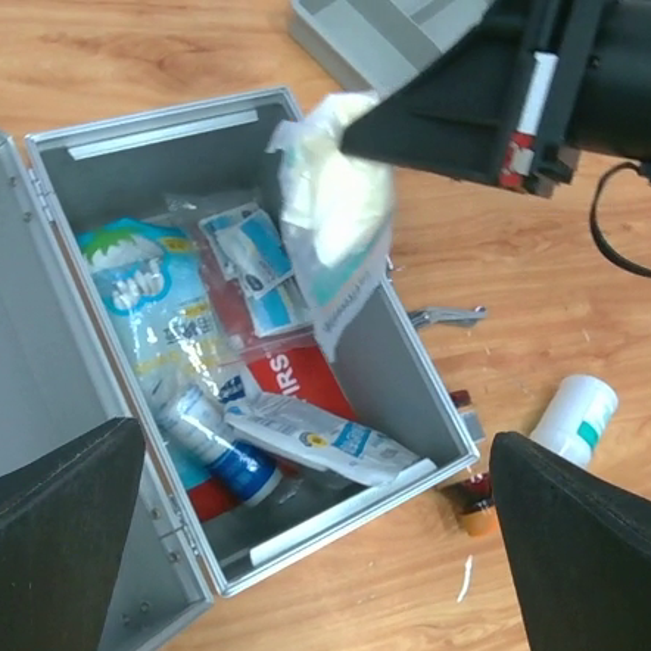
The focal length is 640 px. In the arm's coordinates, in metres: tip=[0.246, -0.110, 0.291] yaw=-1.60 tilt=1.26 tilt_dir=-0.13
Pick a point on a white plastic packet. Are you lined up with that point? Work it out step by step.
White plastic packet: pixel (338, 184)
Where the gripper would land if lowered straight down: (183, 541)
Error right in the picture ≈ 0.037 m
Error up in the picture ≈ 0.145 m
Picture right, in the arm's axes = (cos(yaw), sin(yaw)) = (cos(-1.60), sin(-1.60)) = (-0.029, -1.000)
Picture up, in the arm's axes = (-sin(yaw), cos(yaw)) = (1.000, -0.029)
Move = error right · picture right + error up · picture up = 0.037 · (-0.029, -1.000) + 0.145 · (1.000, -0.029) = (0.144, -0.041) m
New position = tip + move = (0.246, -0.110) + (0.144, -0.041) = (0.390, -0.151) m
Length of the move = √(0.144² + (-0.041)²) = 0.150 m
Lined up (within 0.02 m)? 0.150 ≥ 0.02, so no
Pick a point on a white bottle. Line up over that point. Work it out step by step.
White bottle: pixel (572, 426)
Where the gripper would land if lowered straight down: (183, 541)
Error right in the picture ≈ 0.272 m
Error up in the picture ≈ 0.090 m
Picture right, in the arm's axes = (cos(yaw), sin(yaw)) = (cos(-1.60), sin(-1.60)) = (-0.029, -1.000)
Picture up, in the arm's axes = (-sin(yaw), cos(yaw)) = (1.000, -0.029)
Move = error right · picture right + error up · picture up = 0.272 · (-0.029, -1.000) + 0.090 · (1.000, -0.029) = (0.082, -0.275) m
New position = tip + move = (0.246, -0.110) + (0.082, -0.275) = (0.328, -0.385) m
Length of the move = √(0.082² + (-0.275)²) = 0.287 m
Lined up already (within 0.02 m)? 0.287 ≥ 0.02, so no
